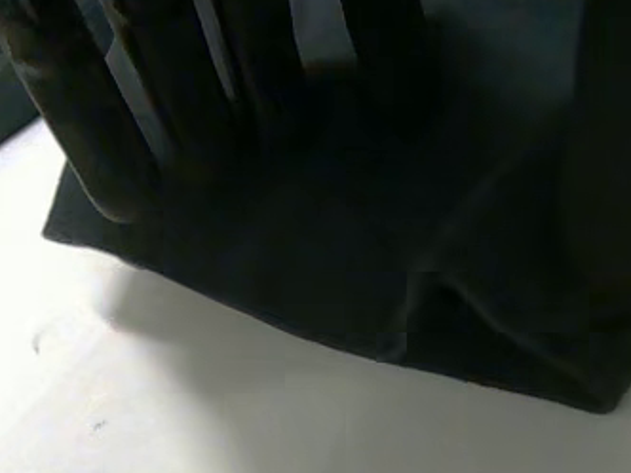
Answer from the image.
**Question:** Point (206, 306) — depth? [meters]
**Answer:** 0.174 m

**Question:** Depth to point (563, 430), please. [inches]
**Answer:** 4.5 in

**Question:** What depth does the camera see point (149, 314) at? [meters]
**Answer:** 0.181 m

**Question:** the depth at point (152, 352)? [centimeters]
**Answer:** 16.8 cm

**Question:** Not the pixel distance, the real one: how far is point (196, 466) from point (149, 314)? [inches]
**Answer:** 2.1 in

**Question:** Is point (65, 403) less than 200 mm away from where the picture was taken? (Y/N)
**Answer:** Y

